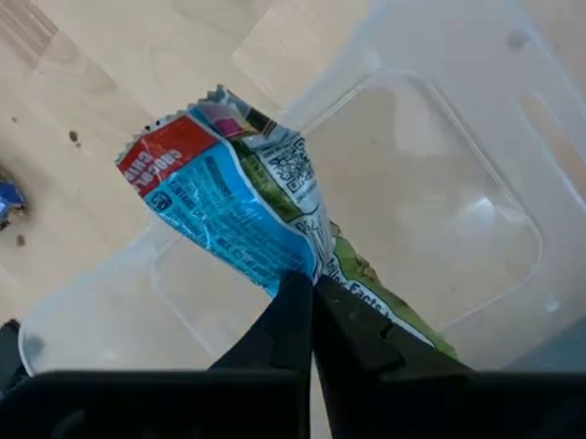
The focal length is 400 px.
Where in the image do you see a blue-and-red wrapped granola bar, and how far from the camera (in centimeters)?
(227, 209), 10.0 centimeters

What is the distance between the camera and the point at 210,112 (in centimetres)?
9.8

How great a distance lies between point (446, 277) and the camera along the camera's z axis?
0.198m

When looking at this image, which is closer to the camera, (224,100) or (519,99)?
(224,100)

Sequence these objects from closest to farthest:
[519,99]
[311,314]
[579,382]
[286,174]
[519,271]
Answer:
[579,382], [311,314], [286,174], [519,99], [519,271]

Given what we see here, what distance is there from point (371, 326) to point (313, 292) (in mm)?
21

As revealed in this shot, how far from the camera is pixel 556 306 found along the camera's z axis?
194 mm

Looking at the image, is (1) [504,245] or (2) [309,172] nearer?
(2) [309,172]

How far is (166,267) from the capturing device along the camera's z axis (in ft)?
0.726

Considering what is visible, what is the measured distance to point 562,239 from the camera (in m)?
0.185

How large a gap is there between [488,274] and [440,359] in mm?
150

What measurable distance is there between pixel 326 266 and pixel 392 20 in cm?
12.0

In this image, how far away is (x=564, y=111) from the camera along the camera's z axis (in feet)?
0.560

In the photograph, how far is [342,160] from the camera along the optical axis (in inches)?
7.49

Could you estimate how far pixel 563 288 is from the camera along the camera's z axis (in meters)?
0.191

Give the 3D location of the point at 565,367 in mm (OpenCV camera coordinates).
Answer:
(135, 74, 202)

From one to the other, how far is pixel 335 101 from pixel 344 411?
14.1 centimetres

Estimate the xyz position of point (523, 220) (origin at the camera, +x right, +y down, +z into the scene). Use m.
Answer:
(0.105, 0.000, 0.185)
